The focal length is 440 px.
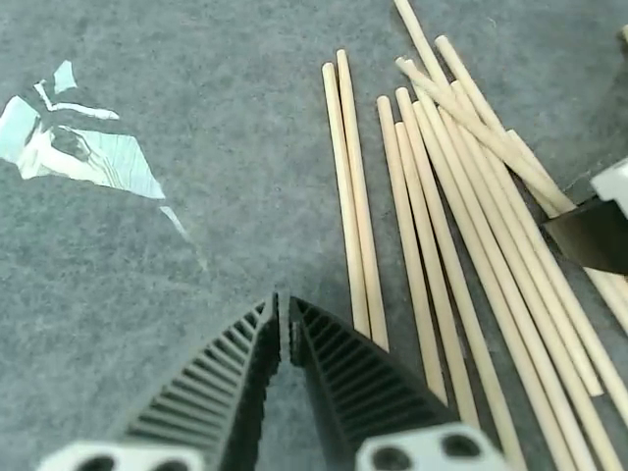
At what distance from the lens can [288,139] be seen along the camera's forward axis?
0.634ft

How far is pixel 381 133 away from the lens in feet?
0.641

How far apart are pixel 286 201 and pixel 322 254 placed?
0.027 metres

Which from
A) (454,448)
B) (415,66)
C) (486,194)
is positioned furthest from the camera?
(415,66)

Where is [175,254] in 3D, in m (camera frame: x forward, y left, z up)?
(0.175, 0.054, -0.007)

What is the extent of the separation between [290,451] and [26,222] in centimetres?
13.6

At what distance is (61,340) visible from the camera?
16.3cm

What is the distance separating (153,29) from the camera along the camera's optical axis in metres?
0.212

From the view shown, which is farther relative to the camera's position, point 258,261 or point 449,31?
point 449,31

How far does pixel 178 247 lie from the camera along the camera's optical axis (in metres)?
0.176

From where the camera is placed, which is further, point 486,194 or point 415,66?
point 415,66

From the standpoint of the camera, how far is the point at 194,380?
9.4 cm

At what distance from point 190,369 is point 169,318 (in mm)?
74

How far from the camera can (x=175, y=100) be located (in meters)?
0.199

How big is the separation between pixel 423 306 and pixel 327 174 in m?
0.067

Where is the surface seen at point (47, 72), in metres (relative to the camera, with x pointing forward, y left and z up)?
(0.202, 0.121, 0.075)

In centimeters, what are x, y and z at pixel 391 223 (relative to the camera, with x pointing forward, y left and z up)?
(18.1, -3.2, 0.5)

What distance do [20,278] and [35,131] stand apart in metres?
0.065

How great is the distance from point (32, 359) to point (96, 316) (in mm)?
26

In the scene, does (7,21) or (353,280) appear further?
(7,21)

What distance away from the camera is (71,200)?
18.1 cm

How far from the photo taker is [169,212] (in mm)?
181

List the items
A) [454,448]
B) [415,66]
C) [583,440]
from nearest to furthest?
1. [454,448]
2. [583,440]
3. [415,66]
